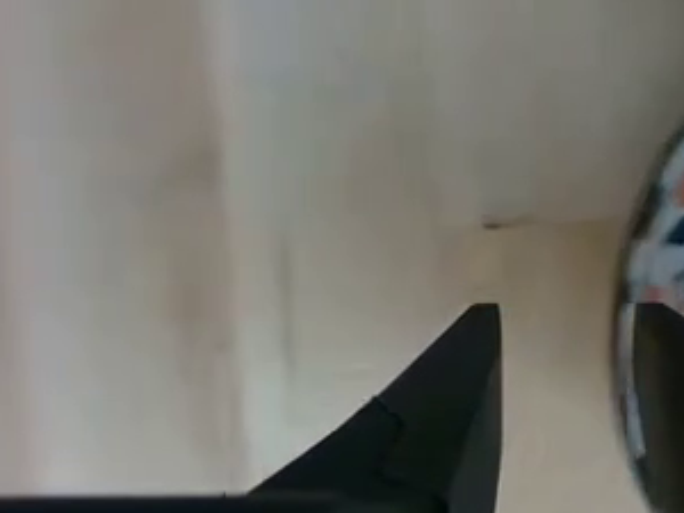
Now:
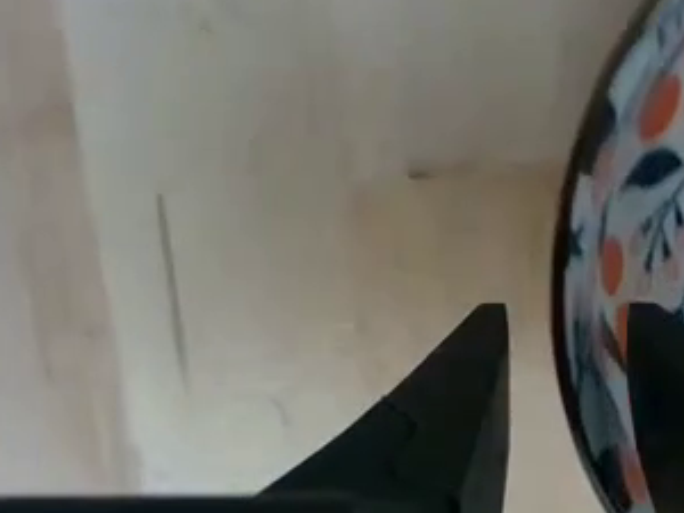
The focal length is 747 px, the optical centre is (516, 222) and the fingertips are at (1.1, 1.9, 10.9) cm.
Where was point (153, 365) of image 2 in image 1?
[266, 369]
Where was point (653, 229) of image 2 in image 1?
out of view
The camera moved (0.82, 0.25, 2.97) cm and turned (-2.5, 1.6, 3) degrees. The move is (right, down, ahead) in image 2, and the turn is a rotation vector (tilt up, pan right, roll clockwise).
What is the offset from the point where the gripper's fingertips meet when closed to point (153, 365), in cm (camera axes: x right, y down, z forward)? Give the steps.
Match in image 1: (266, 369)
Lens distortion: small
With the camera's turn undone = (266, 369) rotated by (2.5, -1.6, -3) degrees = (252, 350)
Parallax in x = 252 - 153 = 99 px
Pixels from centre = 252 - 516 = -264 px
Depth = (focal length * move right - pixels from centre * move ahead) / parallax = (747 * 0.82 - (-264) * 2.97) / 99 = (612.54 - (-784.08)) / 99 = 1396.62 / 99 = 14.1 cm
Right of the camera = (x - centre x) * depth / focal length = (153 - 516) * 14.1 / 747 = -6.9 cm
Down from the camera = (y - centre y) * depth / focal length = (365 - 222) * 14.1 / 747 = 2.7 cm
From the fingertips = (right, down, depth) - fingertips = (-6.9, 2.7, 14.1) - (1.1, 1.9, 10.9) = (-8.0, 0.8, 3.2) cm
If I closed now, would that point be between the fingertips? no
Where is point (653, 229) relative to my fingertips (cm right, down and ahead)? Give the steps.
Match in image 1: out of view, so can't triangulate
Depth: about 13.8 cm
Right of the camera = (x - centre x) * depth / focal length = (653 - 516) * 13.8 / 747 = 2.5 cm
Down from the camera = (y - centre y) * depth / focal length = (229 - 222) * 13.8 / 747 = 0.1 cm
From the fingertips = (right, down, depth) - fingertips = (2.5, 0.1, 13.8) - (1.1, 1.9, 10.9) = (1.4, -1.8, 2.9) cm
If I closed now, would that point be between the fingertips? no
